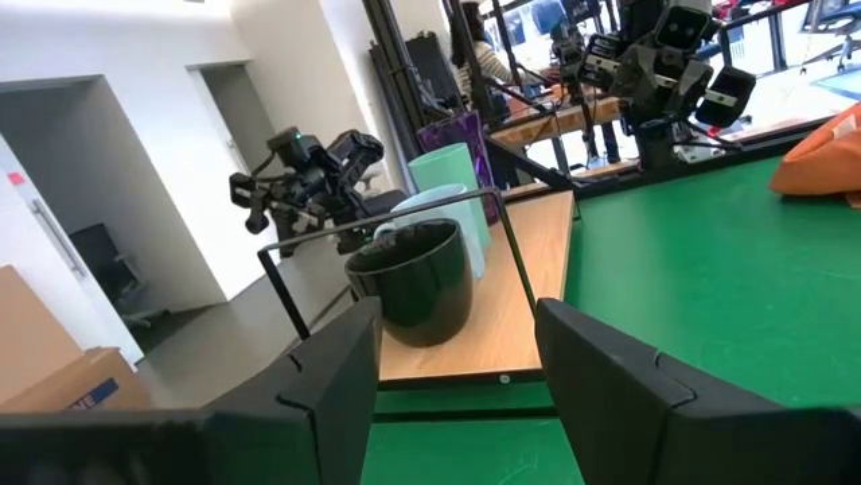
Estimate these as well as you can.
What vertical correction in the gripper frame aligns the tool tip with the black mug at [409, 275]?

Down 9.1 cm

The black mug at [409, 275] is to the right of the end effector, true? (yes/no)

No

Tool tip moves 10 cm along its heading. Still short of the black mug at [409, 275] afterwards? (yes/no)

Yes

